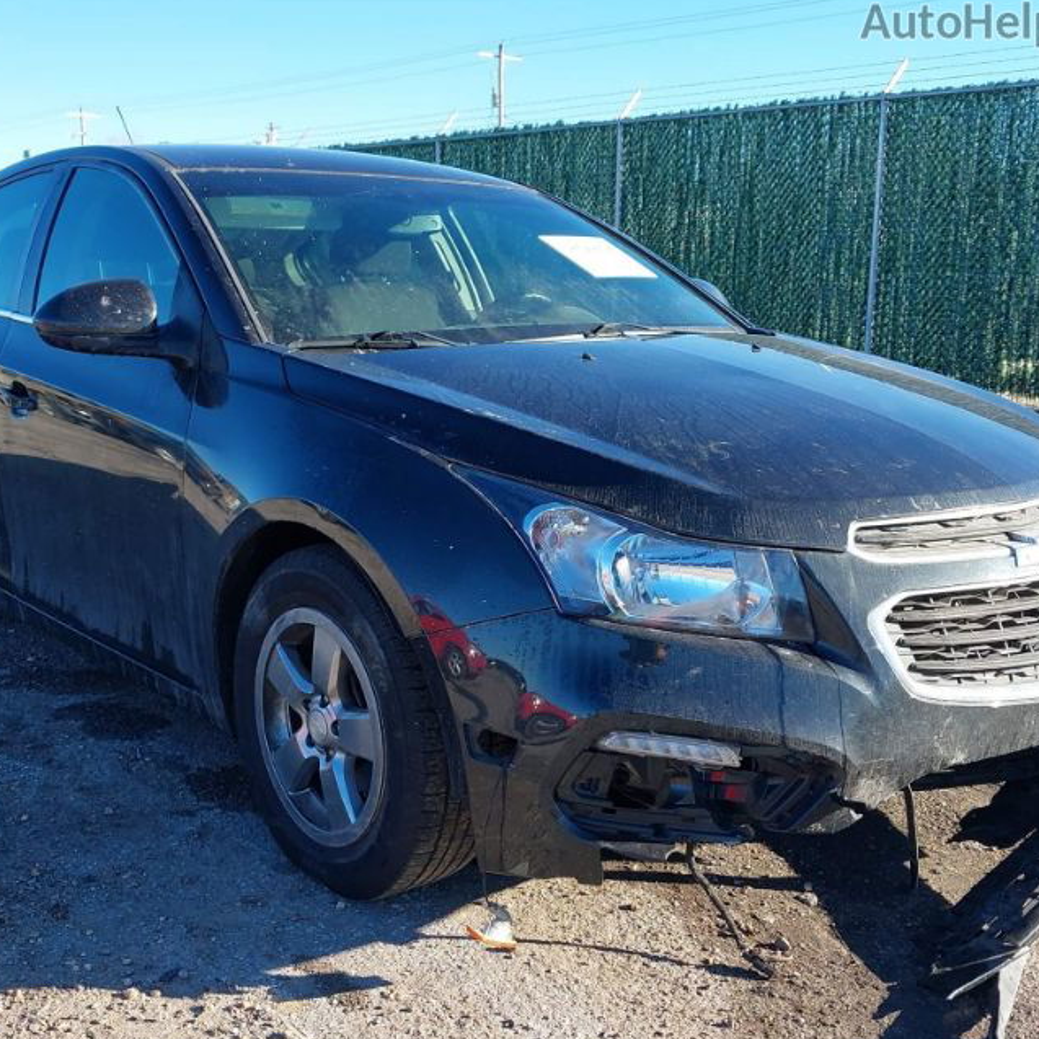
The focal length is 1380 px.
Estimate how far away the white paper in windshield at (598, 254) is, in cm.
429.7
